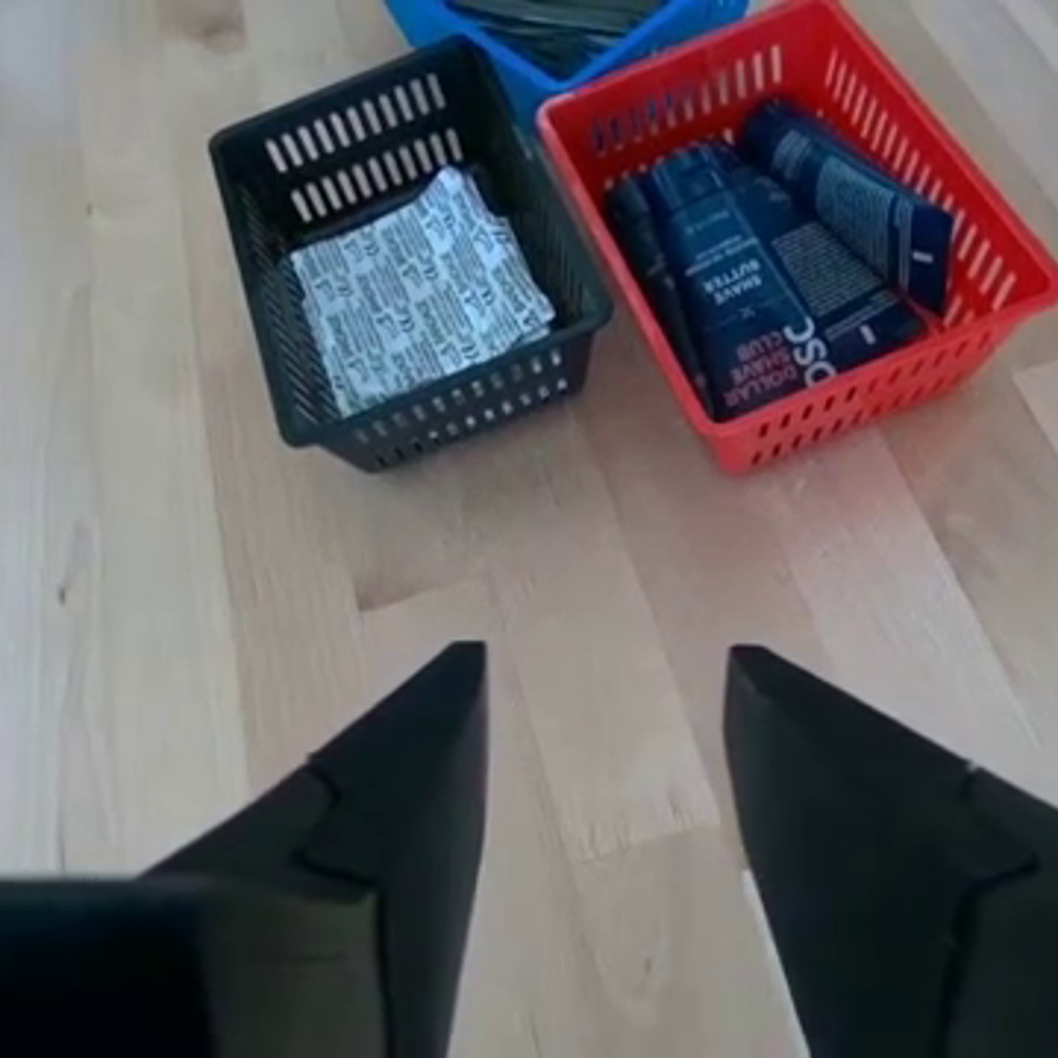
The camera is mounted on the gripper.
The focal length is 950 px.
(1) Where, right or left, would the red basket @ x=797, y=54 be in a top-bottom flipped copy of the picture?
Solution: right
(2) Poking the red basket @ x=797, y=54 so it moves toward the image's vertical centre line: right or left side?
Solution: right
